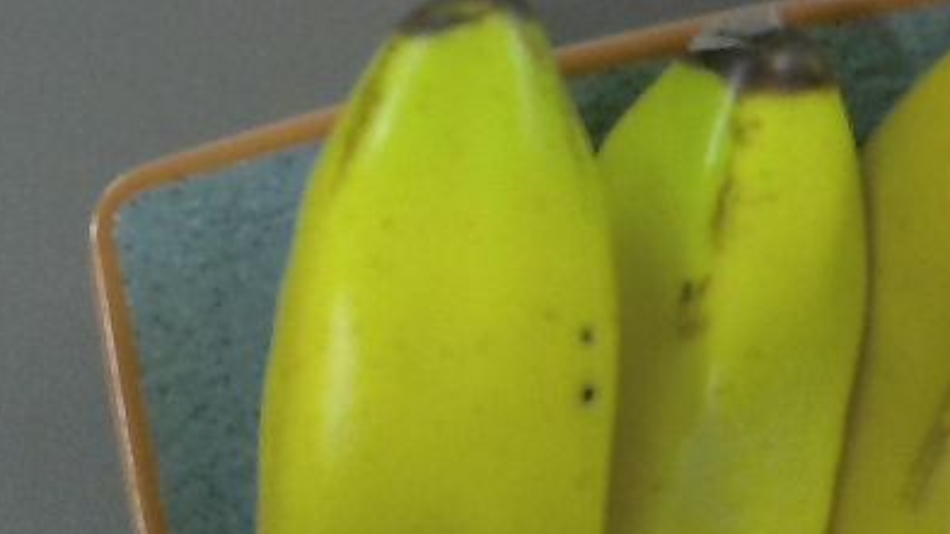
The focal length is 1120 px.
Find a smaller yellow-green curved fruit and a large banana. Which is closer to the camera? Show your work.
Smaller yellow-green curved fruit: at (731, 163), depth ≈ 13.5 cm
Large banana: at (441, 370), depth ≈ 9.7 cm
Depths: 9.7 < 13.5
Answer: large banana
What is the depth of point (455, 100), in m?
0.101
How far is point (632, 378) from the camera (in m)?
0.136
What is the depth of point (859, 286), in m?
0.140
